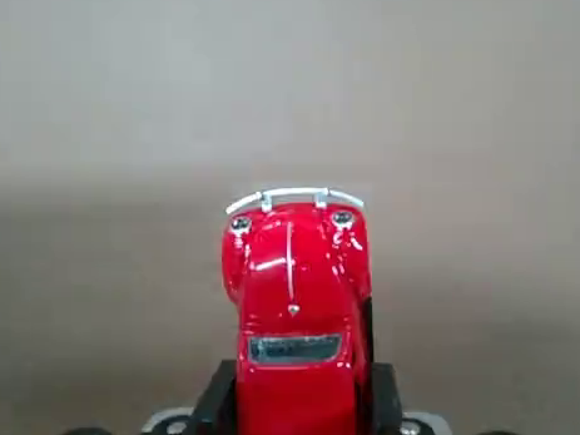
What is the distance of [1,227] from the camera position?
1.380 ft

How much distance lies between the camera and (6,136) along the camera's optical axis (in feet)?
1.354

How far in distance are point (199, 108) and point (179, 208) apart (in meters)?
0.080

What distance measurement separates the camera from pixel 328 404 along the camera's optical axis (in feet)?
0.423

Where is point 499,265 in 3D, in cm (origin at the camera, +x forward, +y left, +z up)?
(36.2, -16.2, -3.7)

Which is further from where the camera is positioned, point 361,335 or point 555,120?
point 555,120

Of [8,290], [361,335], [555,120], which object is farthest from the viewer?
[8,290]

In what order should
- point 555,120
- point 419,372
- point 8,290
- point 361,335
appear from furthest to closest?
point 8,290
point 419,372
point 555,120
point 361,335

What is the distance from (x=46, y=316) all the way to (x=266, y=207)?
0.347 metres

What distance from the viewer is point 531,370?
0.365m

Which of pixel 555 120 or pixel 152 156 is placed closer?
pixel 555 120

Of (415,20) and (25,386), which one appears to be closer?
(415,20)

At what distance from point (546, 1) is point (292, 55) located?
191 millimetres

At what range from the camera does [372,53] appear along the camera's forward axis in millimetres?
363

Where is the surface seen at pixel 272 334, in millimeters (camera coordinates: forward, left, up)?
(135, 5, -32)

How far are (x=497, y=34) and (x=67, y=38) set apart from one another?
33.1cm

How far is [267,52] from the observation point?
375 millimetres

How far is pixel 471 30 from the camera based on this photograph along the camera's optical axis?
35.1cm

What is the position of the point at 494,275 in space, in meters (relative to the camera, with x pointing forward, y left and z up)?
(0.364, -0.159, -0.045)

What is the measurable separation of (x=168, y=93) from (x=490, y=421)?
365mm

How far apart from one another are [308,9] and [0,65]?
24.9cm

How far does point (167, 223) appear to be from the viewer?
0.399 m

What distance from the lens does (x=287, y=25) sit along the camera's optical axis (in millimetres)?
371
